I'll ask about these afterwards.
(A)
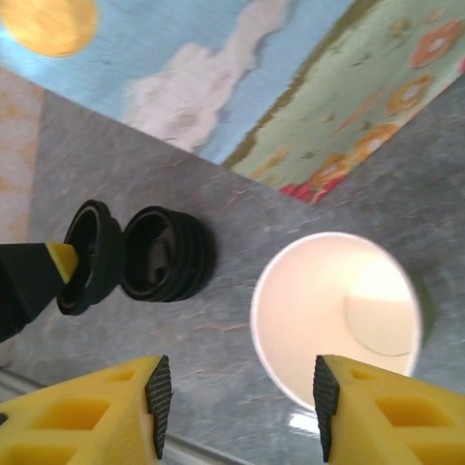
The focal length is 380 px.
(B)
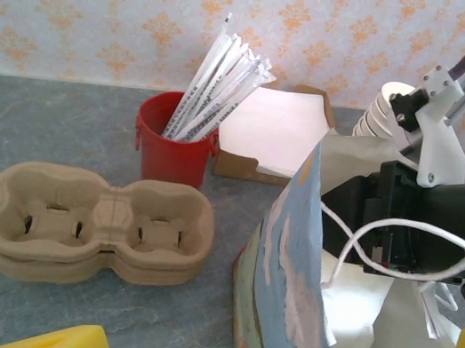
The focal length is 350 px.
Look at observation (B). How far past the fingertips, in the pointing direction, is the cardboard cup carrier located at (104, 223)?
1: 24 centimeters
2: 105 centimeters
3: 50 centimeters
1
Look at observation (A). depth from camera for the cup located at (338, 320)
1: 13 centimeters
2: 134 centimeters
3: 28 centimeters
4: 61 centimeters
3
